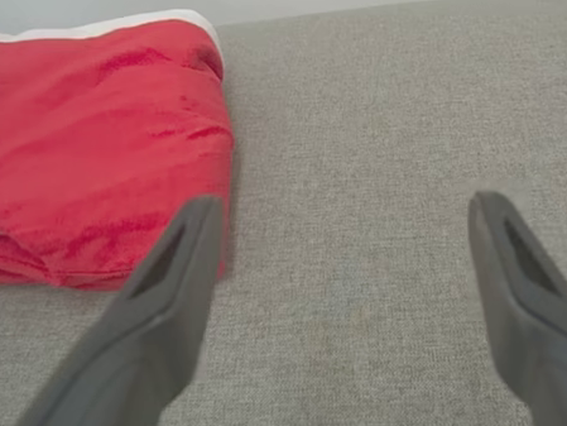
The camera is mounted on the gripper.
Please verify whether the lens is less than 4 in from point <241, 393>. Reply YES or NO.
NO
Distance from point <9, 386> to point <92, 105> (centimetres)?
12.8 cm
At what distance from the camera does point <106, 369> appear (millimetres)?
78 mm
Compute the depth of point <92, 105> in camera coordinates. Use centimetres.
29.9 cm
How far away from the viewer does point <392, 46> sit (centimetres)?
38.4 cm
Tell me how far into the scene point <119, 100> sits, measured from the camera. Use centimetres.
29.7 cm
